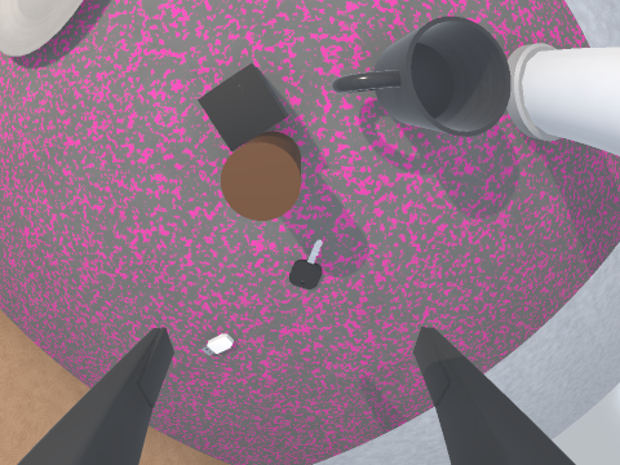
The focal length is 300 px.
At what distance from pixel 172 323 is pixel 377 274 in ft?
0.728

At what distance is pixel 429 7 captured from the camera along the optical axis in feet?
0.591

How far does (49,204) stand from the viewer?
235mm

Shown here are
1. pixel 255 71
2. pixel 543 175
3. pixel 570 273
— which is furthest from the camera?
pixel 570 273

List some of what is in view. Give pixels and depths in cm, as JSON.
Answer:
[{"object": "key", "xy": [308, 270], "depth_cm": 26.7}, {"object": "cube", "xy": [243, 106], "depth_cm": 17.4}, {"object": "USB stick", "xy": [218, 344], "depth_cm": 29.6}, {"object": "mug", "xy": [442, 78], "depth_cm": 20.1}, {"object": "cylinder", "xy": [262, 177], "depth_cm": 16.1}]

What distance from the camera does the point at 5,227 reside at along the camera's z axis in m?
0.243

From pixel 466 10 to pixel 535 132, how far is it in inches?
4.66

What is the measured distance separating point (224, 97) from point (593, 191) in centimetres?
39.8

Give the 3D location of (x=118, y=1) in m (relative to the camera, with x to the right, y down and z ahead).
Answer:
(-0.160, -0.196, 0.165)

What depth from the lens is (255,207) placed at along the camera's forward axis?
0.168m

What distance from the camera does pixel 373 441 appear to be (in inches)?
66.38

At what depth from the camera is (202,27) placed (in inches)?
7.26

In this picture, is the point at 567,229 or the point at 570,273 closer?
the point at 567,229

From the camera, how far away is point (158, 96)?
20.4cm

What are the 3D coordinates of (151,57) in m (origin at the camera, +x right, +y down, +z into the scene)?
(-0.126, -0.141, 0.190)

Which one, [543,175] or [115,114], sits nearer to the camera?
[115,114]

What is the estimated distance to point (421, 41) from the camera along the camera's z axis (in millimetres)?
186

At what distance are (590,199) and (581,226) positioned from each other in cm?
3.5
